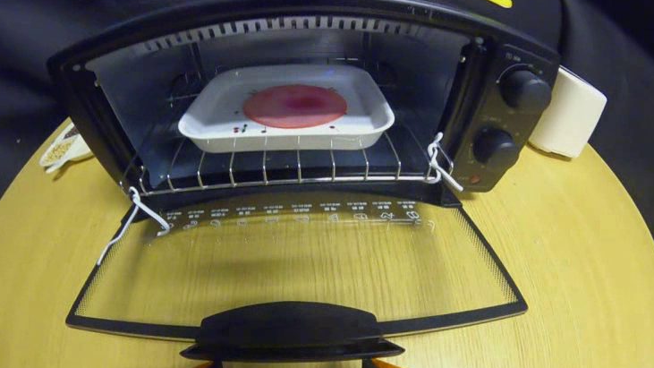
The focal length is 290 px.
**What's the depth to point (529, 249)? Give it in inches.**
Somewhere near 9.2 inches.

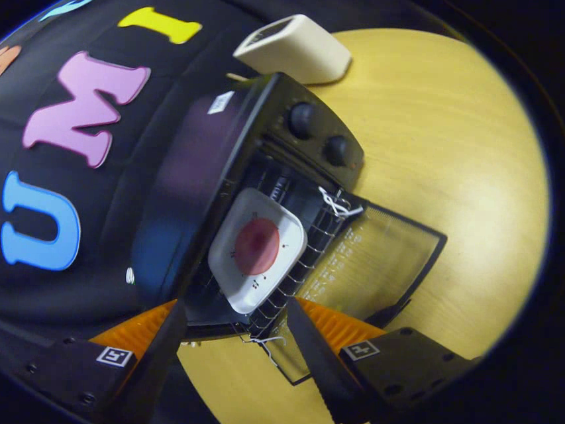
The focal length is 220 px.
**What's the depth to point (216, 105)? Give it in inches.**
Somewhere near 8.3 inches.

